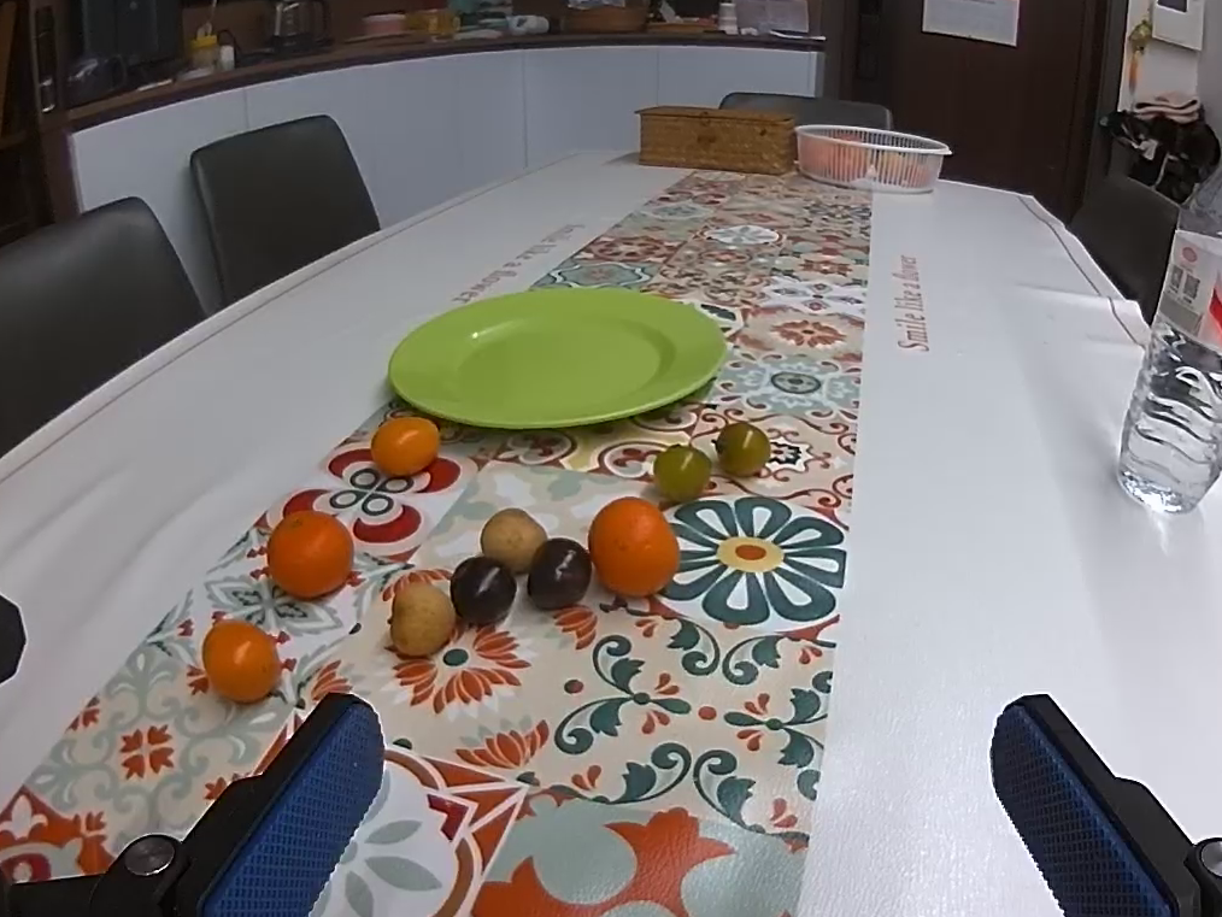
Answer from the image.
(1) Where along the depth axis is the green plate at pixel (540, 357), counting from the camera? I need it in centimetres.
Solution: 49.8 centimetres
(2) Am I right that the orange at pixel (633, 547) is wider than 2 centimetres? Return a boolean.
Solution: True
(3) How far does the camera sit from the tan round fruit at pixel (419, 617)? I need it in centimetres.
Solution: 26.4 centimetres
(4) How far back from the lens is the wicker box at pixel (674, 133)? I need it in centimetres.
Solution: 116.0 centimetres
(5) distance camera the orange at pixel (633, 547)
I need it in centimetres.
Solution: 28.9 centimetres
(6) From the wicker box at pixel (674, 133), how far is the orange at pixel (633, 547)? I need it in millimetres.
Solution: 1061 millimetres
